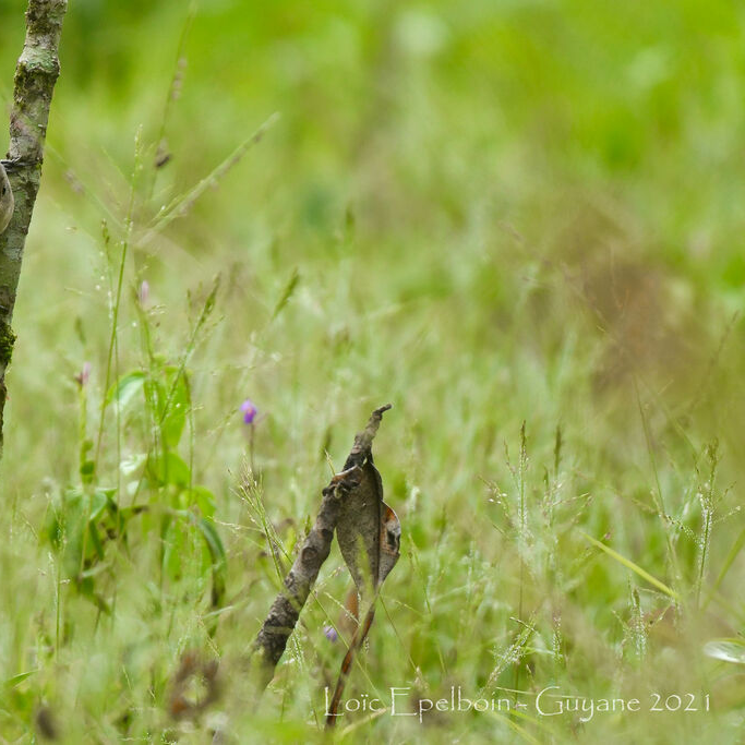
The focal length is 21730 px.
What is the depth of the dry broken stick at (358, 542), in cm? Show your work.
Endpoints: (389, 404), (265, 682)
Real span: about 12.9 cm
Span in pixels = sqrt((389 - 265)^2 + (682 - 404)^2) = 304 px
Distance = focal length * real span / span in pixels = 21730 * 12.9 / 304 = 922.1 cm
